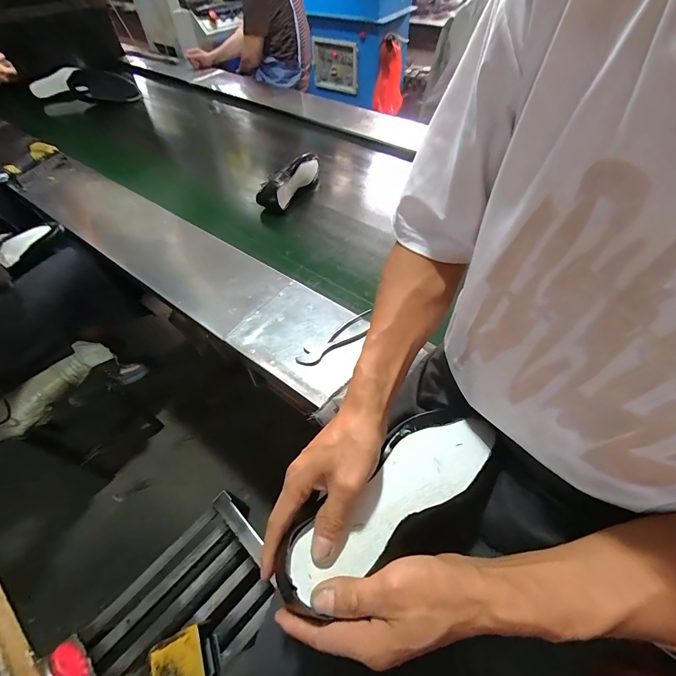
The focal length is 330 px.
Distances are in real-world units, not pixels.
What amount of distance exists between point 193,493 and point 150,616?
0.44 metres

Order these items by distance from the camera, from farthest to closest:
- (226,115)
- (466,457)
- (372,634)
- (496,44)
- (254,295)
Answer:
(226,115)
(254,295)
(466,457)
(372,634)
(496,44)

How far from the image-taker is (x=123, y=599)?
2.648 feet

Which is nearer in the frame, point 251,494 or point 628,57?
point 628,57

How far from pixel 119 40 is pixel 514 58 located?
8.462 ft

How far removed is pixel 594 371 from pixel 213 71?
7.265 feet

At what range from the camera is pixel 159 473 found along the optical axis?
1231mm

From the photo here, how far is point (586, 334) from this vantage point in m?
0.24

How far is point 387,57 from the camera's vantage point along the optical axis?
219.2cm

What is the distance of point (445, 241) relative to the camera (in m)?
0.35

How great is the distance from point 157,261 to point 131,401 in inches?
21.61

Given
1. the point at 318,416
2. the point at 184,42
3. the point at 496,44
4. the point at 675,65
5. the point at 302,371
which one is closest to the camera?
the point at 675,65

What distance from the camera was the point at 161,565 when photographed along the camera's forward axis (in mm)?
852

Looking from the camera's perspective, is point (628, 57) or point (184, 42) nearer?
point (628, 57)

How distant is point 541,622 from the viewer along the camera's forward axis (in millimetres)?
228

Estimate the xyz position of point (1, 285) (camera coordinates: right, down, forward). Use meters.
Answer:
(-0.796, -0.125, 0.776)

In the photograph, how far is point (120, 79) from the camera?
1426 mm

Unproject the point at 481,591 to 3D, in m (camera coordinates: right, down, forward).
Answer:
(0.104, 0.184, 0.237)

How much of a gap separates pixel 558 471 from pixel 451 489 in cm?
11.1

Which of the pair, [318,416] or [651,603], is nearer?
[651,603]

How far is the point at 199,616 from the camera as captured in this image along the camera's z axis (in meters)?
0.79

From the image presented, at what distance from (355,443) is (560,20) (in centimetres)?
30.7

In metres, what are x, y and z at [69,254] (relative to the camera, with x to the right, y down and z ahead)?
(-0.725, -0.226, 0.882)
